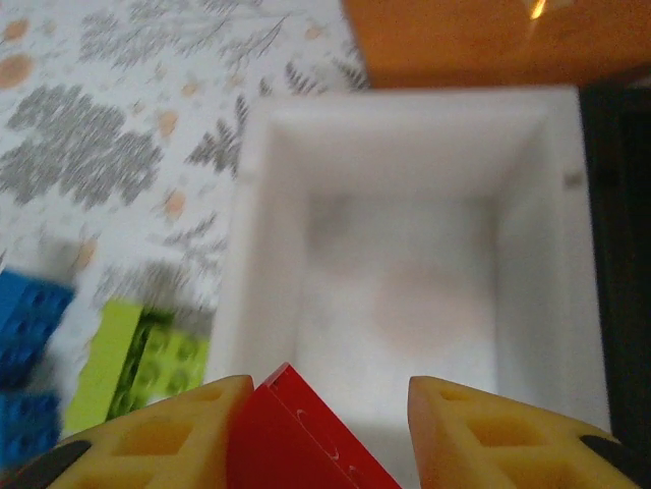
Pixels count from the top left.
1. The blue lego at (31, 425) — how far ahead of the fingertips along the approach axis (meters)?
The blue lego at (31, 425): 0.071 m.
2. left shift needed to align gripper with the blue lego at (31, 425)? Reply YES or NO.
YES
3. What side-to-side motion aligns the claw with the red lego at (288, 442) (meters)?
It's 0.009 m left.
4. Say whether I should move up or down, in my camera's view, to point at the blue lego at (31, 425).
Needs to go down.
